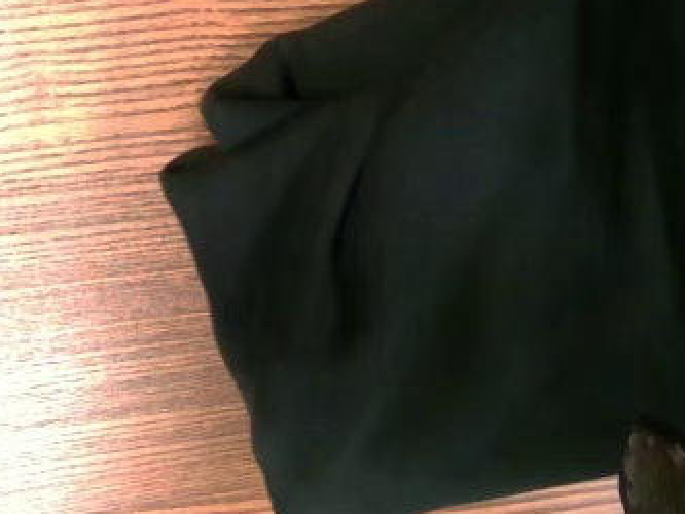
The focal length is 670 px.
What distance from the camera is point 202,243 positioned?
7.18 inches

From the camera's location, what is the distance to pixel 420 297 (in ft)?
0.65

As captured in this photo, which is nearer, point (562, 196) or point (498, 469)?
point (562, 196)

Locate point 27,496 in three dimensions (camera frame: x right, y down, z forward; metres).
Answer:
(-0.102, 0.077, 0.215)

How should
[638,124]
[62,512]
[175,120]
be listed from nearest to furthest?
[175,120] < [638,124] < [62,512]

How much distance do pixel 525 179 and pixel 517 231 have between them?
1.6 centimetres

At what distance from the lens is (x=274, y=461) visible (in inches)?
8.00

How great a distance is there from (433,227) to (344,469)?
0.08 meters

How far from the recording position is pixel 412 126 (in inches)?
7.05

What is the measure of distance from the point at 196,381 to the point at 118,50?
0.10m

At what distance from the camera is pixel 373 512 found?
21.8 centimetres

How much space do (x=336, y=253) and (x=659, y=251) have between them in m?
0.10

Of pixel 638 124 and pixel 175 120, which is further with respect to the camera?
pixel 638 124

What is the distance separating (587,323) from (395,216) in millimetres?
74

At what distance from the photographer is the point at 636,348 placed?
21.9 cm

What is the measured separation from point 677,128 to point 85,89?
16.4 centimetres

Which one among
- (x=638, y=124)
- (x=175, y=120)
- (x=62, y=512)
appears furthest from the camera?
(x=62, y=512)

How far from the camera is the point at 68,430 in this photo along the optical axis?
20.6cm

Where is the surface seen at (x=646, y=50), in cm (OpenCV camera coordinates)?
(8.4, -5.7, 18.4)

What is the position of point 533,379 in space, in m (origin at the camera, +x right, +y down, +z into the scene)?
(0.060, 0.038, 0.215)

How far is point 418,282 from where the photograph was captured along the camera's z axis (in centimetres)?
19.7

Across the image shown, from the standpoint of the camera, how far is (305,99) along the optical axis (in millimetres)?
175
